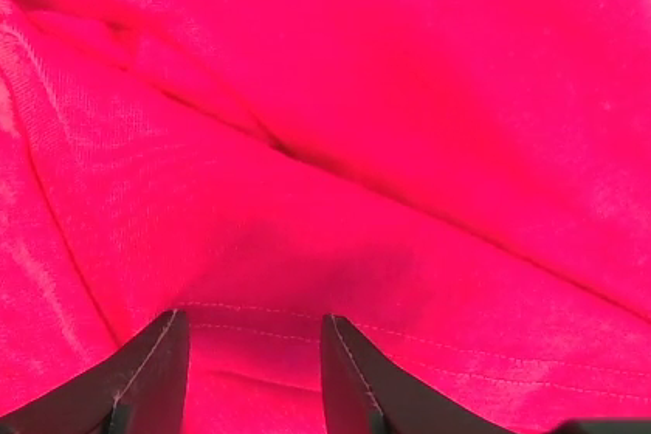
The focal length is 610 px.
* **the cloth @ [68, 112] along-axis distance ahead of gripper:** 2.9 centimetres
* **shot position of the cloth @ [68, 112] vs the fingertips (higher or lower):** higher
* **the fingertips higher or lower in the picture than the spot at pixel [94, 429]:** higher
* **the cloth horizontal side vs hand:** left
